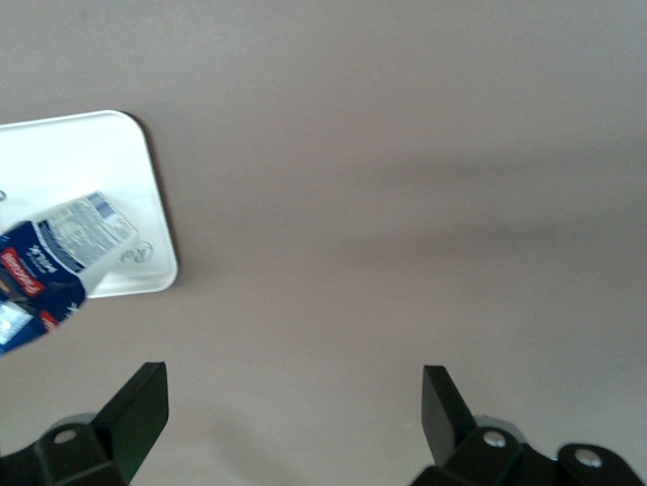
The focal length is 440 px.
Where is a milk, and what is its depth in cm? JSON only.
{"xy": [35, 273], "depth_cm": 39.5}
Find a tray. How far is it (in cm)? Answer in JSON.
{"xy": [91, 159], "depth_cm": 49.6}
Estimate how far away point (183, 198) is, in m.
0.509
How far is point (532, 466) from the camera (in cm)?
10.1
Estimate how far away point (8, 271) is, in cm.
37.3
